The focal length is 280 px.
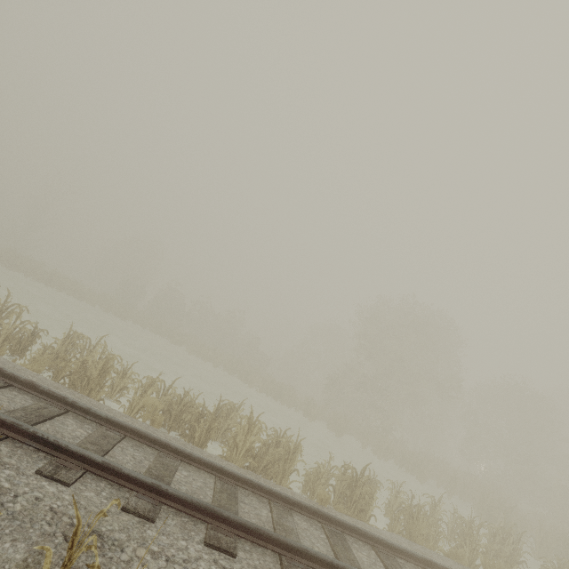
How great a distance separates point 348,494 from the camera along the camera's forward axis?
8.34 metres

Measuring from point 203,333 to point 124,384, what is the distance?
1343 inches

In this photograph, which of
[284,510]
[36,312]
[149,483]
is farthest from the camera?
[36,312]

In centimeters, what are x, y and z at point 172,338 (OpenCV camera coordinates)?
(-1221, 584, 3089)

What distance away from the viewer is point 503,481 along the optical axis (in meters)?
26.0

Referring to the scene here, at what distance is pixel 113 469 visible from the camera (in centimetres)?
429

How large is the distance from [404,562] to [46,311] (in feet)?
80.3

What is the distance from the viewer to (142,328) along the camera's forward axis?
32156mm

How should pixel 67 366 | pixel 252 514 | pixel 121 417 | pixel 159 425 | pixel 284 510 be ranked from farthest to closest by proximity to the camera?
pixel 67 366 > pixel 159 425 > pixel 121 417 > pixel 284 510 > pixel 252 514

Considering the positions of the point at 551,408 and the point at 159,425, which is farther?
the point at 551,408

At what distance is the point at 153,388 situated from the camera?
841 centimetres

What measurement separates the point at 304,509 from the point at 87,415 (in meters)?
4.85

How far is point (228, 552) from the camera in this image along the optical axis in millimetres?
3928

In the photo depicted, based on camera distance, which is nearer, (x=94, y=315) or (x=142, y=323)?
(x=94, y=315)

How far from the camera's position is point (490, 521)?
15.8m

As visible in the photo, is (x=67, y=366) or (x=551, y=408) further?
(x=551, y=408)

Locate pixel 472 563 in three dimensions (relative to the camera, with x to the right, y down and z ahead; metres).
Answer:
(5.58, 8.27, 8.44)

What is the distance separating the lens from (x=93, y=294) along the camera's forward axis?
3172 cm

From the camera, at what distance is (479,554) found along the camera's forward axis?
8.41 m

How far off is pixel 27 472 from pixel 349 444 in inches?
921
